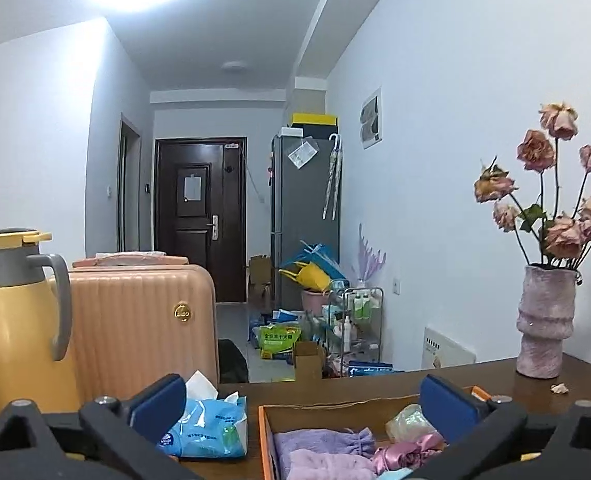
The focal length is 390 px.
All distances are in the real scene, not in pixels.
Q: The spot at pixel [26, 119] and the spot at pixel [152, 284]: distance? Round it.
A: 9 ft
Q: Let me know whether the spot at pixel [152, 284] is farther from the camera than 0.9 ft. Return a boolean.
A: true
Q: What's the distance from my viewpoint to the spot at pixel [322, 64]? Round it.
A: 11 ft
